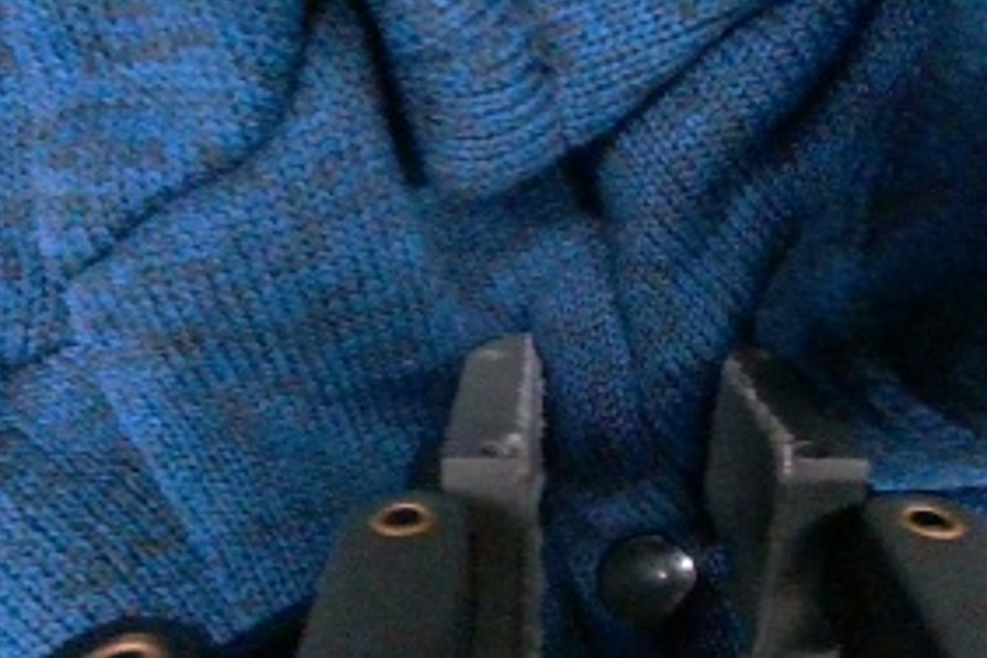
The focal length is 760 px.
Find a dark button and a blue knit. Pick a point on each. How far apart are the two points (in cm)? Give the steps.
Dark button: pixel (645, 572), depth ≈ 10.3 cm
Blue knit: pixel (162, 281), depth ≈ 9.2 cm
Gap across the image ≈ 7.1 cm
Depth gap = 10.3 - 9.2 = 1.1 cm
Straight-line distance = √(gap across the image² + depth gap²) = √(7.1² + 1.1²) = 7.2 cm
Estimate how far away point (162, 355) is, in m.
0.09
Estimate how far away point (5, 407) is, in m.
0.09
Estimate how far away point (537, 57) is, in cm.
9.8
